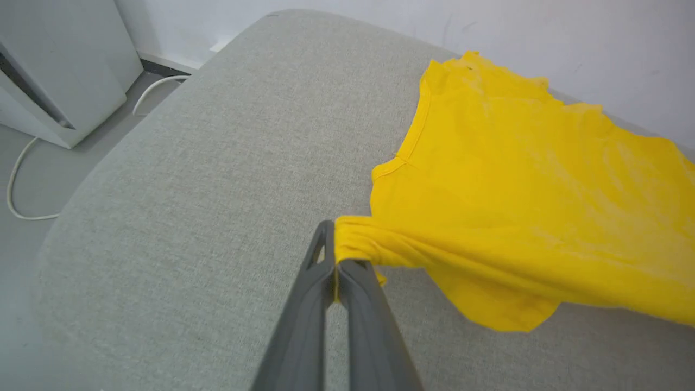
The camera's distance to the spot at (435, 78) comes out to twenty-eight centimetres.
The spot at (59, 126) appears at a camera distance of fifty-nine centimetres.
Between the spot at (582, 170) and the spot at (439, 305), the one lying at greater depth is the spot at (582, 170).
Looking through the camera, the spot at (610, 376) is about seventeen centimetres away.
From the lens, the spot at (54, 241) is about seventeen centimetres away.
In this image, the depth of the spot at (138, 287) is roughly sixteen centimetres.
